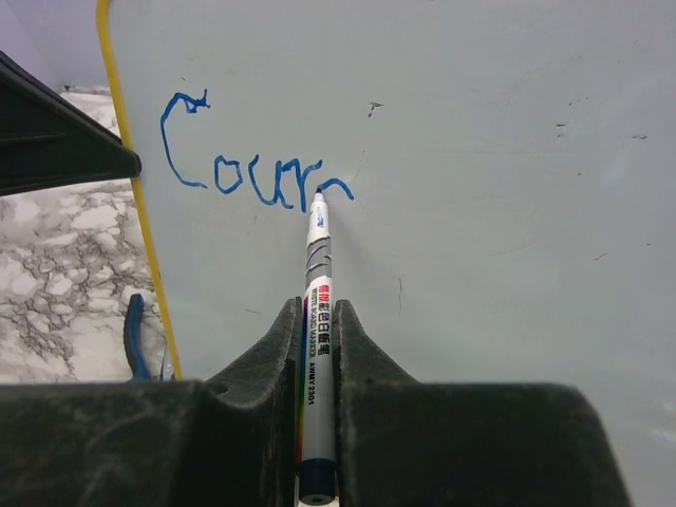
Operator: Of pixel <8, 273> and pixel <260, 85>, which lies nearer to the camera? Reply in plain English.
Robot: Of pixel <8, 273> and pixel <260, 85>, the lower depth value goes to pixel <260, 85>.
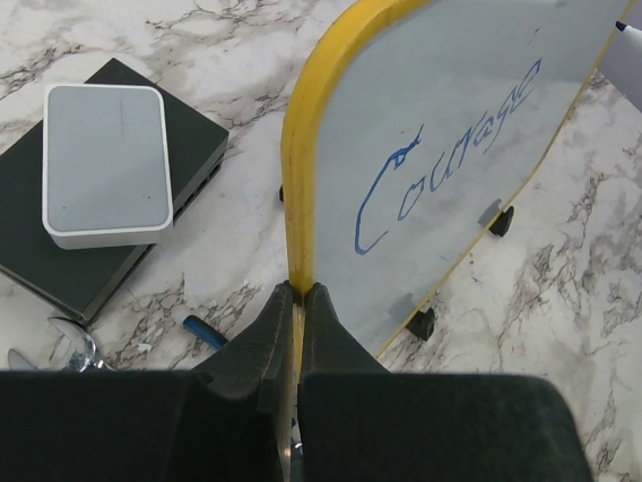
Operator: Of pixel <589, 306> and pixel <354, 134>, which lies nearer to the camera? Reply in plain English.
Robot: Of pixel <589, 306> and pixel <354, 134>, the lower depth value goes to pixel <354, 134>.
